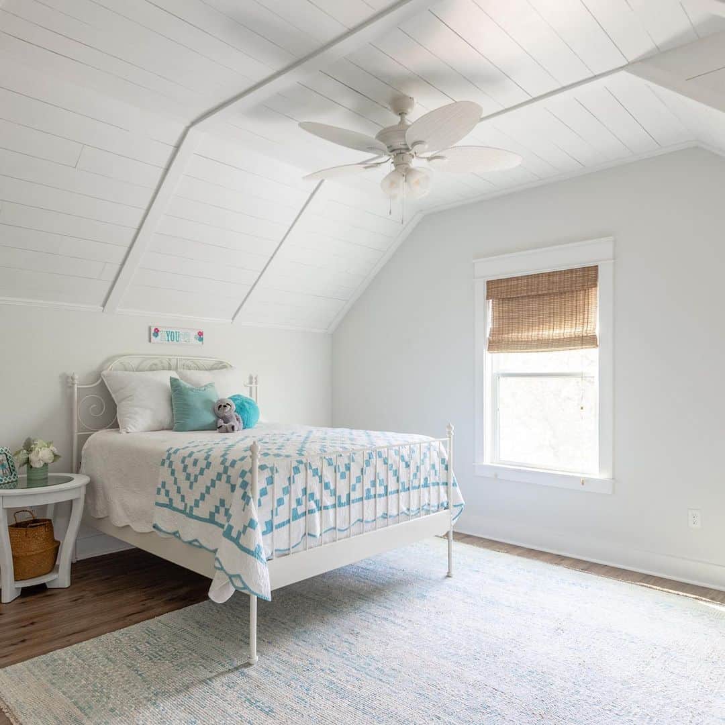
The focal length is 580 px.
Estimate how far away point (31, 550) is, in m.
3.053
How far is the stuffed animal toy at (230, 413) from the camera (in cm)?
368.2
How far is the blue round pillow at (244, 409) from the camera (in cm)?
387.7
